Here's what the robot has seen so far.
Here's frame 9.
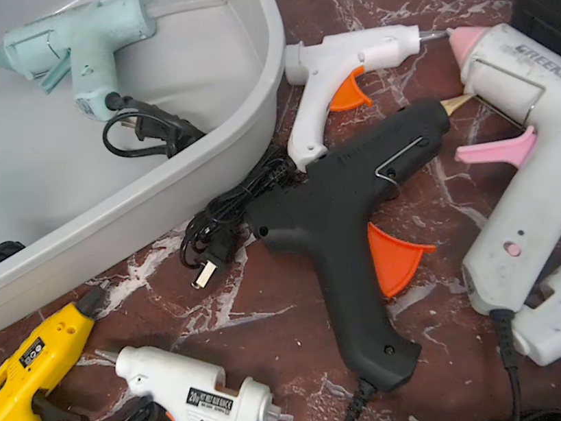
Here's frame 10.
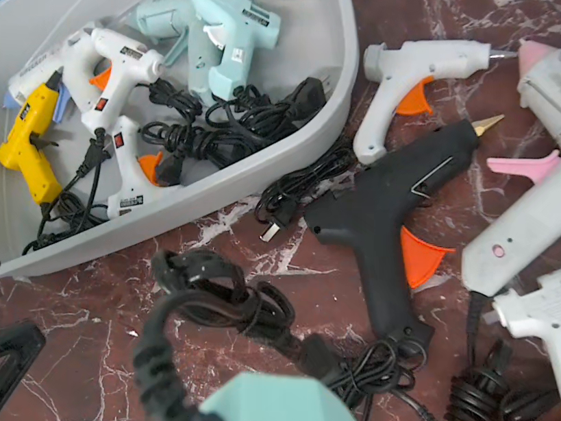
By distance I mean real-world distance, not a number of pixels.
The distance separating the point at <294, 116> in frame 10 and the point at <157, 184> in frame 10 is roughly 16.0 cm.
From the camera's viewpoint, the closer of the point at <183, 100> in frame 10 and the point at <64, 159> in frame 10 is the point at <183, 100> in frame 10.
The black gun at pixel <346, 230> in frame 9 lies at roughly 29.0 cm from the camera.
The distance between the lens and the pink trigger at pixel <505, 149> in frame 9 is 29.9 cm.
